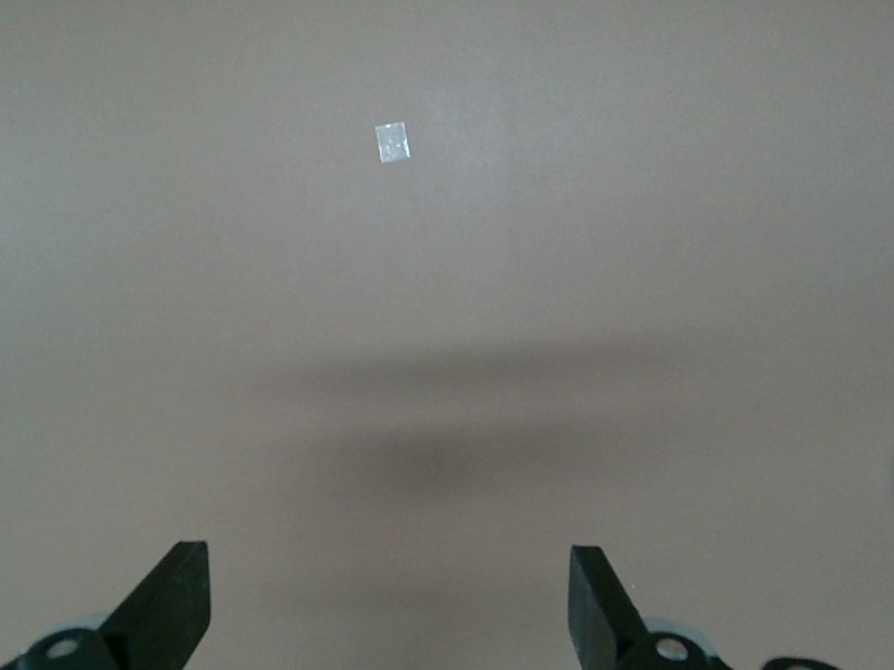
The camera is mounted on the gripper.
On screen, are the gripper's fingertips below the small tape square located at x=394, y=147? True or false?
True.
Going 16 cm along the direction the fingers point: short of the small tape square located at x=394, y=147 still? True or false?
true
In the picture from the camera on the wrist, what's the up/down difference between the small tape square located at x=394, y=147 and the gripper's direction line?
For the arm to point straight at the small tape square located at x=394, y=147, its up/down shift in the gripper's own frame is 17.8 cm up.
